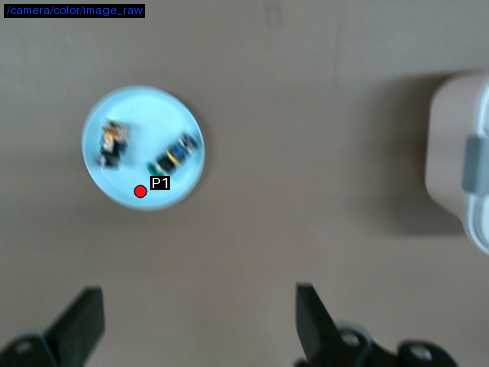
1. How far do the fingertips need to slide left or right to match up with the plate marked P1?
left: 122 millimeters
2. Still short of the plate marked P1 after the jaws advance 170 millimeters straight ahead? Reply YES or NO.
YES
